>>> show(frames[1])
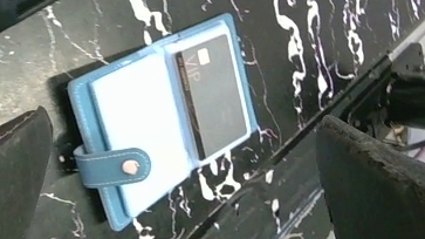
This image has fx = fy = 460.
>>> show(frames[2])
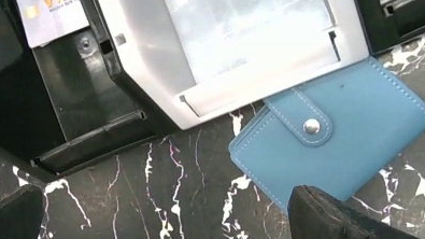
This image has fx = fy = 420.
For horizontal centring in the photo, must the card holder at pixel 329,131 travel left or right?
Left
